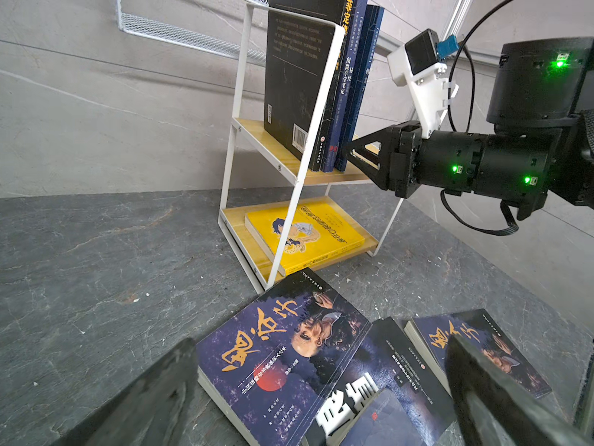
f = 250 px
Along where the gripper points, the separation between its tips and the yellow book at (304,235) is 14 in.
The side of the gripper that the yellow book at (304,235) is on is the left.
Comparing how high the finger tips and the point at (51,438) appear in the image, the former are higher.
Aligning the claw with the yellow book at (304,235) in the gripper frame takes 1 in to the left and 6 in down.
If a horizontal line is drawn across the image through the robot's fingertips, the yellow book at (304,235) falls above it.
